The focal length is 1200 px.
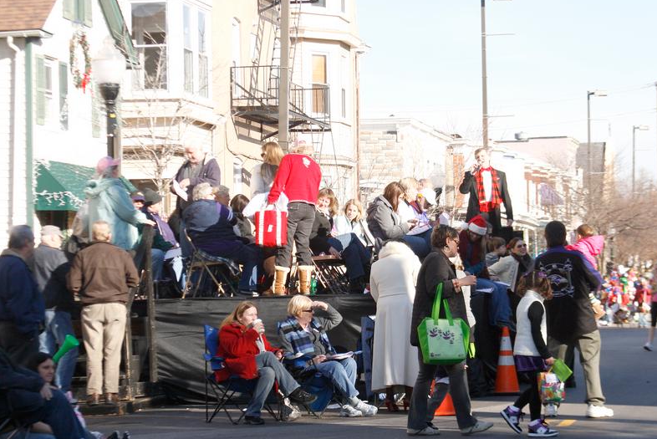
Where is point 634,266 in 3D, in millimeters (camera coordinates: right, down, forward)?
(15815, 2413, 61696)

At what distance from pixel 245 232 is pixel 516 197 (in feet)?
191

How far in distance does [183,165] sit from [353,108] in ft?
82.1

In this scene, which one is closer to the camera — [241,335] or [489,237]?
[241,335]

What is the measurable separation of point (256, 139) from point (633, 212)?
27.9m

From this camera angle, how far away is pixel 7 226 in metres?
24.9

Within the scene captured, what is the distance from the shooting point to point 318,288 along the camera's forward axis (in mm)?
16386

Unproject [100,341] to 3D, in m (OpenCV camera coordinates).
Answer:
(-2.60, 1.40, 13.81)

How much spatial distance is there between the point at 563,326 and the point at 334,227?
190 inches

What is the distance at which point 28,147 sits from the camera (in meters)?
25.2

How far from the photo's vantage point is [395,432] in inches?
461

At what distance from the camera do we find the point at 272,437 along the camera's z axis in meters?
11.7

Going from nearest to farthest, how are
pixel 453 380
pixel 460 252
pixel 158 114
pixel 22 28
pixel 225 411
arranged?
pixel 453 380 < pixel 225 411 < pixel 460 252 < pixel 22 28 < pixel 158 114

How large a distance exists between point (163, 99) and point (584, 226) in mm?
16530

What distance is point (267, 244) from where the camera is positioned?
49.1 ft

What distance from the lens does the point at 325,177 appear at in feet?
128

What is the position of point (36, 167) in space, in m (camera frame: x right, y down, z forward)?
(-6.11, -1.08, 25.41)

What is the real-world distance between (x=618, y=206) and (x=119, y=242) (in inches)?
1861

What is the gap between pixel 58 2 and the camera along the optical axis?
27.3 meters

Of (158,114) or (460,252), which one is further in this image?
(158,114)

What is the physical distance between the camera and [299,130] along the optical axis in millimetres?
37539

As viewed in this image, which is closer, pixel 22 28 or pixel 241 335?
pixel 241 335

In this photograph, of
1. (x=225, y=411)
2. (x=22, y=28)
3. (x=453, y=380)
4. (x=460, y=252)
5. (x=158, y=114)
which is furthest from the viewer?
(x=158, y=114)
